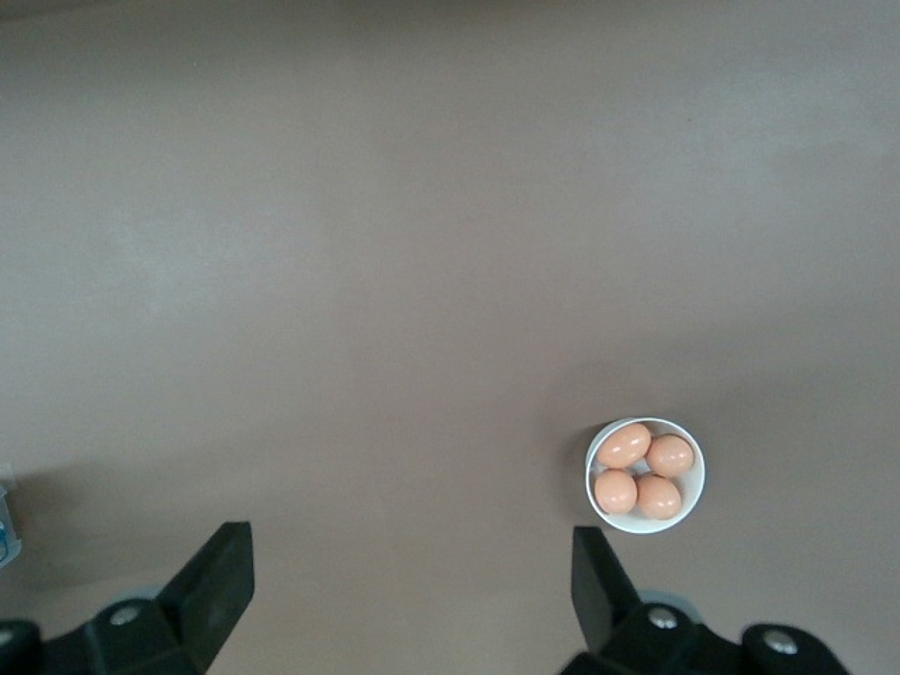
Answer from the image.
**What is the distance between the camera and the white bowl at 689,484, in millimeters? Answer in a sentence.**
The camera is separated from the white bowl at 689,484 by 547 millimeters.

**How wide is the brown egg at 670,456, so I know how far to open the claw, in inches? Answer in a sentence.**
The physical width of the brown egg at 670,456 comes out to 1.7 inches.

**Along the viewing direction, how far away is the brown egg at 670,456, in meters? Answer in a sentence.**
In camera coordinates, the brown egg at 670,456 has a depth of 0.531 meters.

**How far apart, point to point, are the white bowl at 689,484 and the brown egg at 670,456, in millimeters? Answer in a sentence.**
In the real scene, the white bowl at 689,484 and the brown egg at 670,456 are separated by 45 millimeters, point to point.

